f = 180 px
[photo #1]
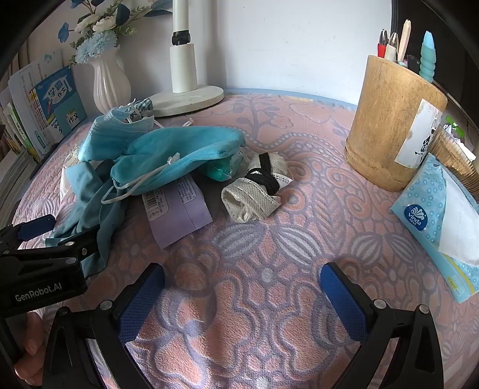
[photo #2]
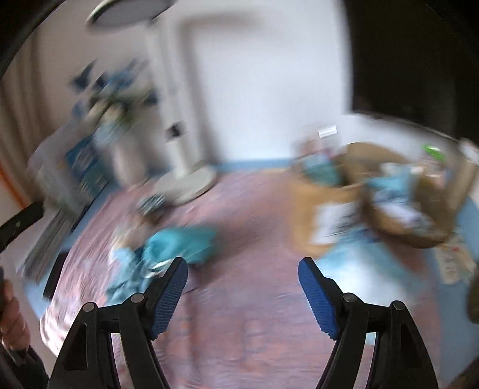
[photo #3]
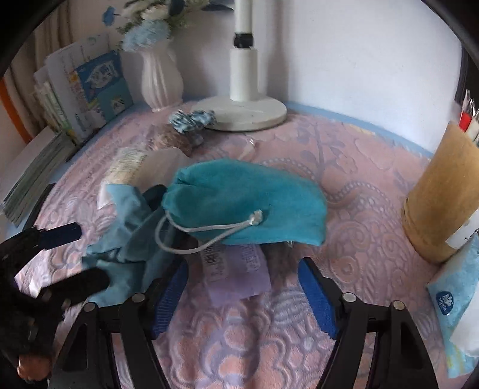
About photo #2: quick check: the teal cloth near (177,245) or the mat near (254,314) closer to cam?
The teal cloth near (177,245) and the mat near (254,314) differ in depth, and the closer of them is the mat.

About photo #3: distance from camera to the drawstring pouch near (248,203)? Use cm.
The depth at the drawstring pouch near (248,203) is 11.8 centimetres.

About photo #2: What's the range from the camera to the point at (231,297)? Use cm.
The camera's distance to the point at (231,297) comes out to 22.6 centimetres.

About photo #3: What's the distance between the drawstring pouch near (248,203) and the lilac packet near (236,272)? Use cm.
Taking depth into account, the drawstring pouch near (248,203) and the lilac packet near (236,272) are 4.4 centimetres apart.

